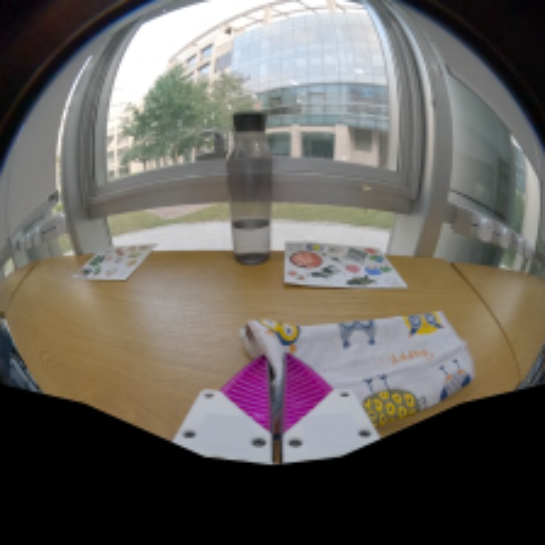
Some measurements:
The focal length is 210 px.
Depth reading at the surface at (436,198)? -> 13.2 in.
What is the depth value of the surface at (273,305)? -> 11.1 in.
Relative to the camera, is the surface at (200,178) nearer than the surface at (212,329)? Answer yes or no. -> No.
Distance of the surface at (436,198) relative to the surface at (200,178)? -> 20.3 in.
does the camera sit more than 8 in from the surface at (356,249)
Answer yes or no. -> Yes.
